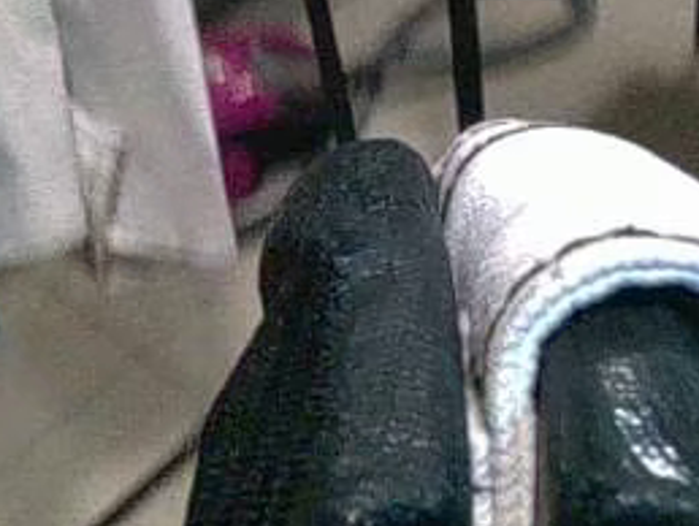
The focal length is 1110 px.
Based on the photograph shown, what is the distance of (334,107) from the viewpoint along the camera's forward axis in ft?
3.42

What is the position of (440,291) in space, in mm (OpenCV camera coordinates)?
(5, 2, 68)

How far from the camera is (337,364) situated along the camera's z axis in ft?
0.20

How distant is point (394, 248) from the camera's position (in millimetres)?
69

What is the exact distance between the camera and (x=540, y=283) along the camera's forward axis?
6.9 cm

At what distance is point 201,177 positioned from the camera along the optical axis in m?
0.75

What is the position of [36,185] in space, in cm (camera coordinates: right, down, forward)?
(-19.8, -5.0, 69.9)

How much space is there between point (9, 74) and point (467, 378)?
0.66 metres

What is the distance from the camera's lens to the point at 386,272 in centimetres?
6.7

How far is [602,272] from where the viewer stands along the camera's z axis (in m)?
0.07

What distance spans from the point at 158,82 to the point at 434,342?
681mm

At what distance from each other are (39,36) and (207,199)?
15.6cm

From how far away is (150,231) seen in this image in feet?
2.53

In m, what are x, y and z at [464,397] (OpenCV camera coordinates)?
(0.007, 0.008, 0.065)

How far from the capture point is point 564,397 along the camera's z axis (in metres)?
0.06
